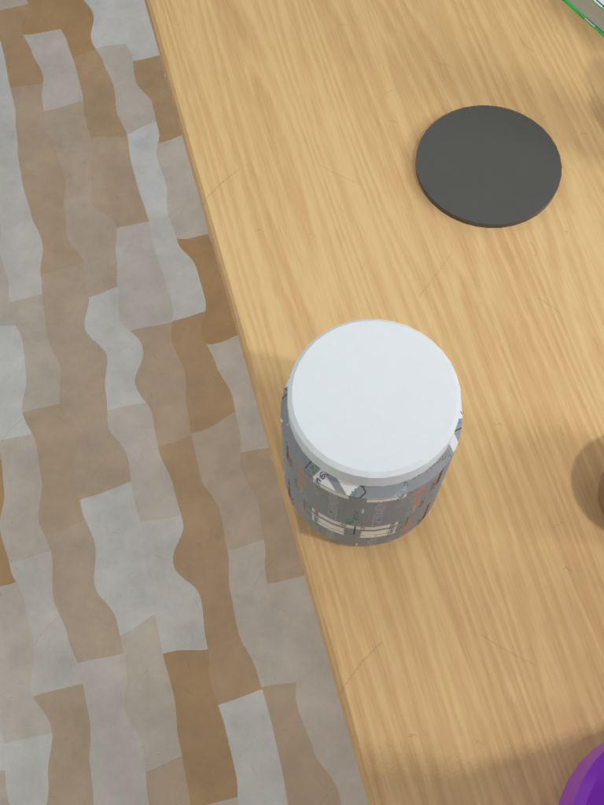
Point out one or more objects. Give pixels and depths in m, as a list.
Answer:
- jar (369,430): 0.401 m

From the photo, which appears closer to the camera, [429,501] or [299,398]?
[299,398]

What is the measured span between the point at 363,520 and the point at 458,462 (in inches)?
3.44

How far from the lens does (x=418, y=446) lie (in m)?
0.40

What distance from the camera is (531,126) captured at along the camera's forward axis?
58.6cm

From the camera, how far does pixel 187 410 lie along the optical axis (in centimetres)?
124.0

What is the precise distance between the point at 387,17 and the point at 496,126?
112mm

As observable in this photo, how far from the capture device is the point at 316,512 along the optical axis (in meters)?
0.46

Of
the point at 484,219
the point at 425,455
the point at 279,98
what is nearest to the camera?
the point at 425,455

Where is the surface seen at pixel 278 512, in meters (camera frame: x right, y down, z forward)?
(-0.030, 0.136, 1.185)

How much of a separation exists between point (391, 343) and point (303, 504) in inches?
3.74

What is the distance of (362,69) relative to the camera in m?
0.61

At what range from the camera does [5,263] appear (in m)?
1.33

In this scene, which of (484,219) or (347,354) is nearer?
(347,354)

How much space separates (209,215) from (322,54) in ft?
0.46

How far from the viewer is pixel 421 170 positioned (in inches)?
22.57

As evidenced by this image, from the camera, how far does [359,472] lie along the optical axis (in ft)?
1.29

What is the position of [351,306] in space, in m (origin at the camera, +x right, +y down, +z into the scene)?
(0.028, -0.054, 0.541)
